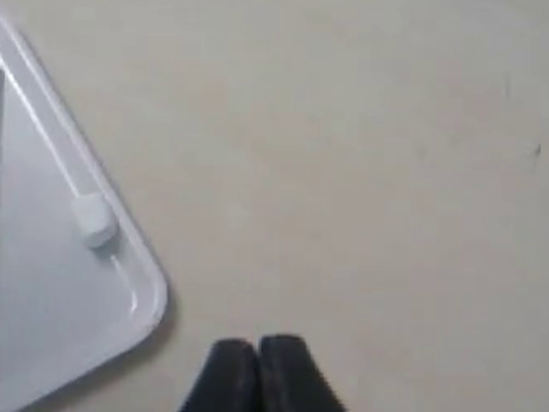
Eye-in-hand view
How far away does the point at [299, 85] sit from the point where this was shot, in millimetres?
562 mm
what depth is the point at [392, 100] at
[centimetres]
56.9 cm
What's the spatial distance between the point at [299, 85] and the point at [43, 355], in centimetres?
25.2 cm
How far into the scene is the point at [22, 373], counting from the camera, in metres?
0.430 m
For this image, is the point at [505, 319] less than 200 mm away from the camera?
No
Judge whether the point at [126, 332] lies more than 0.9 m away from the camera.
No
